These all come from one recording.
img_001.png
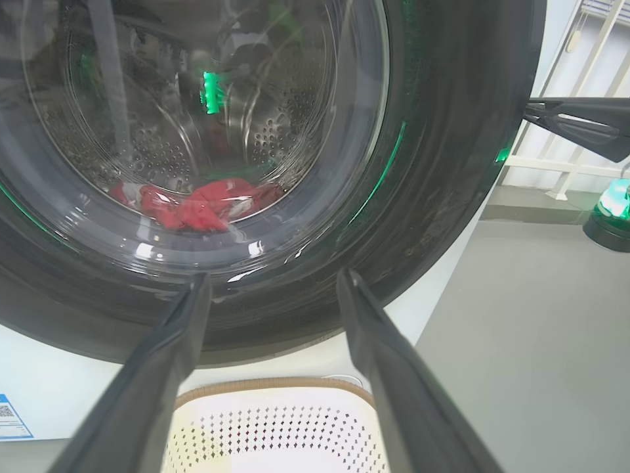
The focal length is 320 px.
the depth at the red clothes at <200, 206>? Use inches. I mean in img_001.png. 13.4 in
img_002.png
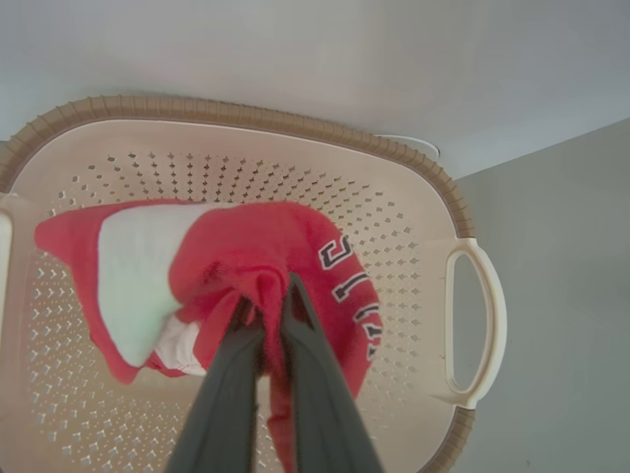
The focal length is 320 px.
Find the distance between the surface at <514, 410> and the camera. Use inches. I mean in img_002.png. 18.1 in
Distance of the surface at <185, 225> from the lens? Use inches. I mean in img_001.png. 13.2 in
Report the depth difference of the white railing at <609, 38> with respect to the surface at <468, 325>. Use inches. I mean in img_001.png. 18.8 in
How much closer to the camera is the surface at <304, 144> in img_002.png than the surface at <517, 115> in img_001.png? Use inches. 1.2 in
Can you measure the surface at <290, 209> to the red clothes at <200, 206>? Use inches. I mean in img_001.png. 3.9 in
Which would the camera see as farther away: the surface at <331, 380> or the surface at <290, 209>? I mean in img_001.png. the surface at <331, 380>
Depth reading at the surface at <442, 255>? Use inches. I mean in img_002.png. 8.9 in
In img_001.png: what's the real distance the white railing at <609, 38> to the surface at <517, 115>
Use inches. 61.3 in
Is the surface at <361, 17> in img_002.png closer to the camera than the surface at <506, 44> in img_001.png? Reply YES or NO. YES
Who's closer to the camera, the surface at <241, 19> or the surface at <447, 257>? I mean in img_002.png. the surface at <241, 19>
